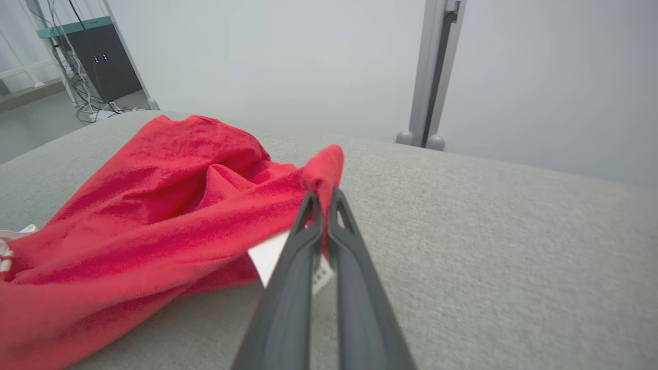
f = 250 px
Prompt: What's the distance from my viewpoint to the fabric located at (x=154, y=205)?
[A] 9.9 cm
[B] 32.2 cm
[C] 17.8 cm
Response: [C] 17.8 cm

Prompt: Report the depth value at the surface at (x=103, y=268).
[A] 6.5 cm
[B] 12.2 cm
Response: [B] 12.2 cm

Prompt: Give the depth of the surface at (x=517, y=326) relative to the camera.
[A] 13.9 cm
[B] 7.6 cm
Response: [A] 13.9 cm

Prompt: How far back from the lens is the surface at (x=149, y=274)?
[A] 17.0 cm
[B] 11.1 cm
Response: [B] 11.1 cm

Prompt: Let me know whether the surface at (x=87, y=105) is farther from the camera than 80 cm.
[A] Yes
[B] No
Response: [A] Yes

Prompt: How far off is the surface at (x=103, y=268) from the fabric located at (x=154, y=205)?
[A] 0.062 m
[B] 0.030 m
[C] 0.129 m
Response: [A] 0.062 m

